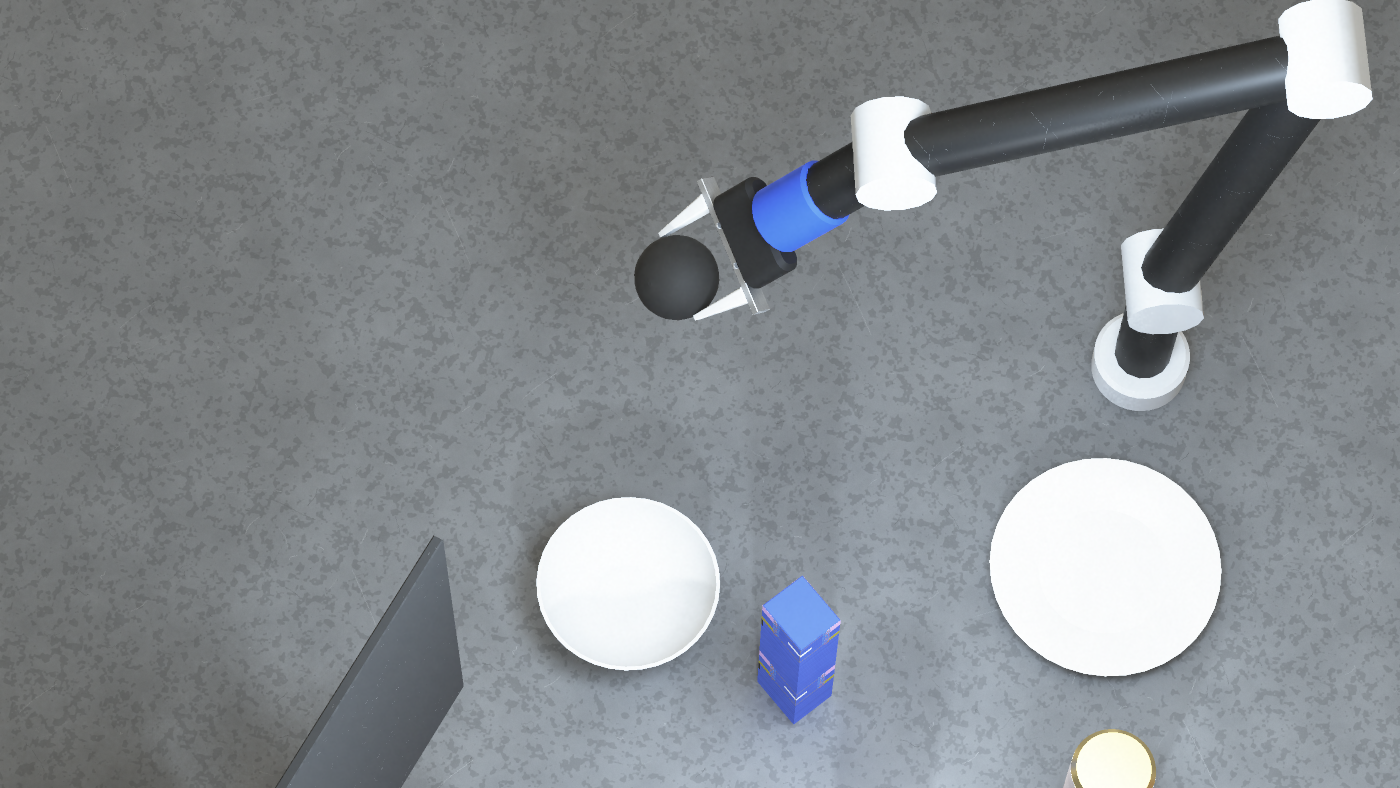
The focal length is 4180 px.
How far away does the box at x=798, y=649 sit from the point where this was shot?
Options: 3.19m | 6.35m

3.19m

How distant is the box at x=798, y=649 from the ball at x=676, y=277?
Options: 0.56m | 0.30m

0.30m

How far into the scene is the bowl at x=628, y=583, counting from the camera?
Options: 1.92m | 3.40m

3.40m

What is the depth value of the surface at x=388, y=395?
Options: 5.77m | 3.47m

3.47m

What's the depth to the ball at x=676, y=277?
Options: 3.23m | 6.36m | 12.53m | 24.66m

3.23m

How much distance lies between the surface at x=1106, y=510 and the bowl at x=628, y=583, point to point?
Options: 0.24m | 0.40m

0.40m

